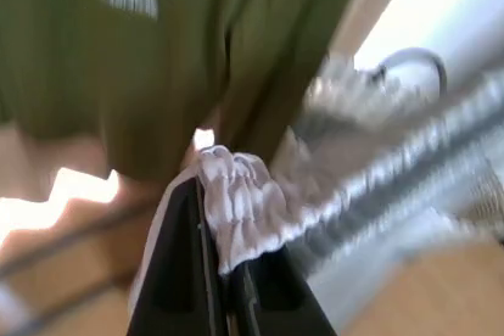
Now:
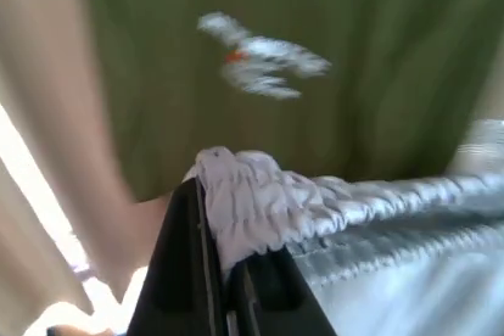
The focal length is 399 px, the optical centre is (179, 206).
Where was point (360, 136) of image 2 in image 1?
[225, 64]
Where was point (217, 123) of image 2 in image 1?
[71, 37]
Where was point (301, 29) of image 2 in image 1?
out of view
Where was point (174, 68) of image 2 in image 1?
out of view
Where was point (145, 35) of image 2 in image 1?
out of view
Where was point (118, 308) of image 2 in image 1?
out of view
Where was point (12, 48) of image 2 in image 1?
out of view
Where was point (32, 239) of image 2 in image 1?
out of view
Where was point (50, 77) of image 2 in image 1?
out of view
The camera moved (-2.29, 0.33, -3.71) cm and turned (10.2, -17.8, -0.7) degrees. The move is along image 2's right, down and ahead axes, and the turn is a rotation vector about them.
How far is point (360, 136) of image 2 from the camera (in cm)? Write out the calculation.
Same point in image 1: (225, 64)
Lens distortion: small
With the camera's turn undone = (225, 64) rotated by (-10.2, 17.8, 0.7) degrees = (356, 133)
Disparity in x = 356 − 360 = -4 px, too small to triangulate
Depth by eye ≈ 46.7 cm
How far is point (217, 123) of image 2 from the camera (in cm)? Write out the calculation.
Same point in image 1: (71, 37)
Lens distortion: small
With the camera's turn undone = (71, 37) rotated by (-10.2, 17.8, 0.7) degrees = (202, 120)
Disparity in x = 202 − 217 = -15 px
Pixels from centre = 202 − 179 = 23 px
Depth = (focal length × move right − pixels from centre × move ahead) ÷ disparity = (399 × (-2.29) − 23 × (-3.71)) ÷ (-15) = (-913.71 − (-85.33)) ÷ (-15) = -828.38 ÷ (-15) = 55.2 cm
